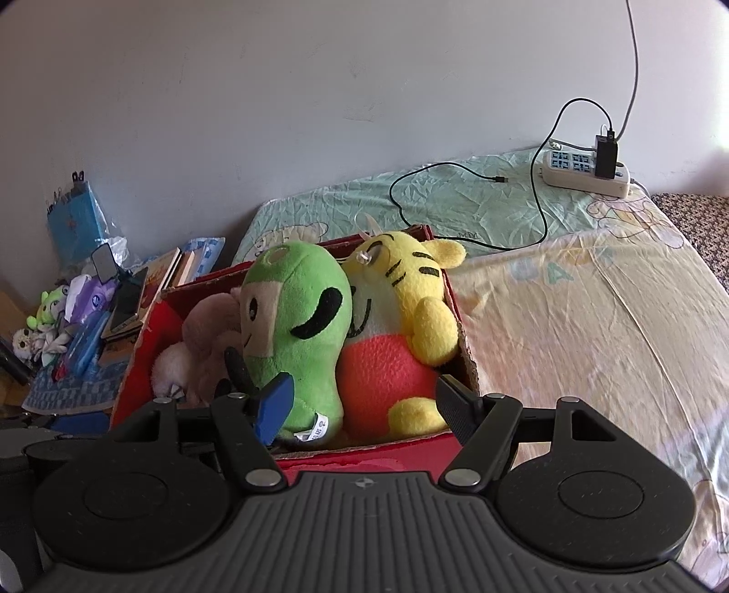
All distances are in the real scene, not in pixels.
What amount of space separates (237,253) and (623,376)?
2.036ft

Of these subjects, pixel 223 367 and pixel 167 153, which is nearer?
pixel 223 367

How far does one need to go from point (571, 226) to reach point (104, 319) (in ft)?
2.76

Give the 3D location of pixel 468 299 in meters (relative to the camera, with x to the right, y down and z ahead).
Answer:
(0.121, 0.003, 0.393)

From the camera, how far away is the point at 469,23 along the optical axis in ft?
1.47

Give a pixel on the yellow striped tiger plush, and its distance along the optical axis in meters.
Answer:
[405, 319], 0.224 meters

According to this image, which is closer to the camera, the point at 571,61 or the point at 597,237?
the point at 597,237

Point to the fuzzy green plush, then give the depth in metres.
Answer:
[296, 329], 0.190 metres

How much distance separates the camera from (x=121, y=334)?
0.51 m

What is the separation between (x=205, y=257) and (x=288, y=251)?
0.51m

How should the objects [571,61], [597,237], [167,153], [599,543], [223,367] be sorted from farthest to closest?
[167,153] → [571,61] → [597,237] → [223,367] → [599,543]

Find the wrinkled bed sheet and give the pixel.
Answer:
(592, 319)

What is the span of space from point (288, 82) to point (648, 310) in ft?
2.23

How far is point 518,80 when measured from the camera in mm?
519

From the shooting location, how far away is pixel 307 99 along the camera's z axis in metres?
0.56

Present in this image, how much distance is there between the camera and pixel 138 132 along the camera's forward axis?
0.57m

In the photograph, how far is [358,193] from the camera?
0.64m

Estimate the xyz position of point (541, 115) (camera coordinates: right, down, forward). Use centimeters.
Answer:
(36.0, -37.4, 56.5)

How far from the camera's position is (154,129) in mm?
571

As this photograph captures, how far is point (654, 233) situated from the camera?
0.38 meters
